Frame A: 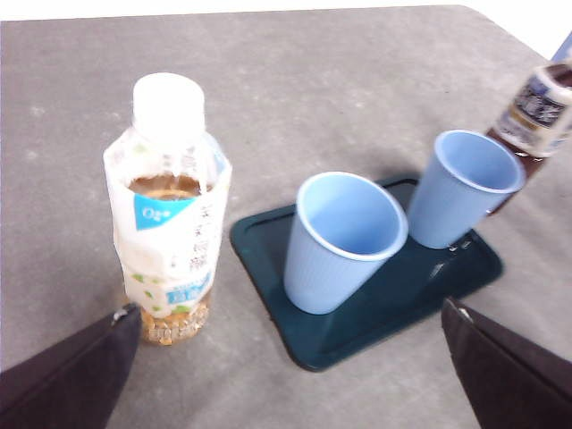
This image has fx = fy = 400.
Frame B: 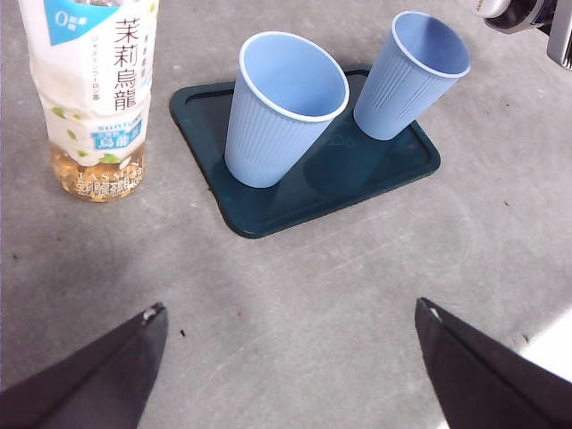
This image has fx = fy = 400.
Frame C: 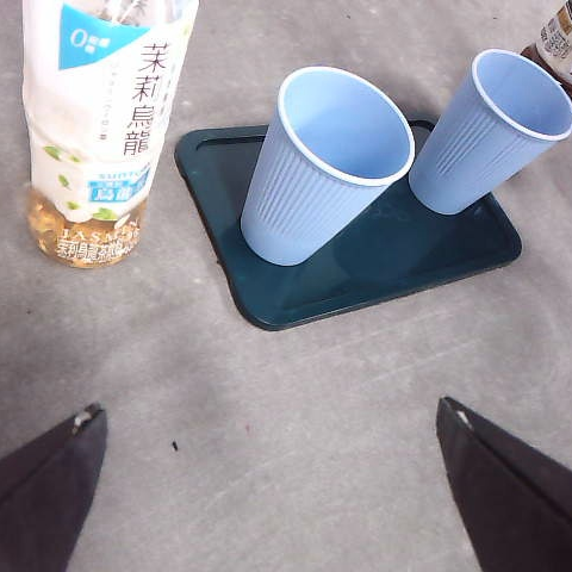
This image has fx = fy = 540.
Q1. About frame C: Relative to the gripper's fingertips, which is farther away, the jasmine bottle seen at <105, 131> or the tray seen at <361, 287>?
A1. The tray.

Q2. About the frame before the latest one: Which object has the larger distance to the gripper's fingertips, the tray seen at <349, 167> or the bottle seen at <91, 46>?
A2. The tray.

